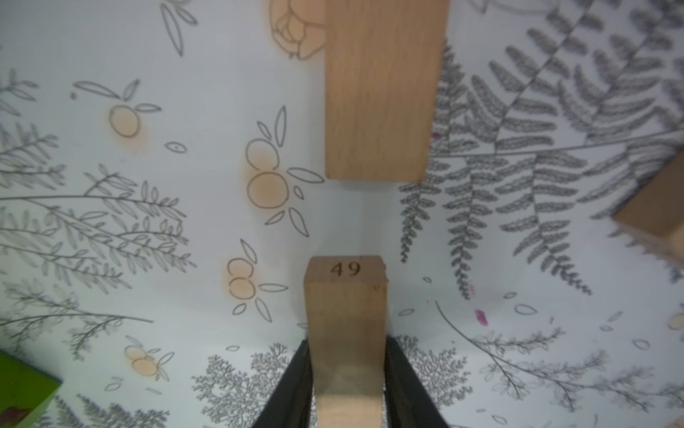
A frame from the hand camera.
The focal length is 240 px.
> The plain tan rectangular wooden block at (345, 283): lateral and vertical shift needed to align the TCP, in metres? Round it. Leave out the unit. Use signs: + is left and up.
[+0.00, +0.04]
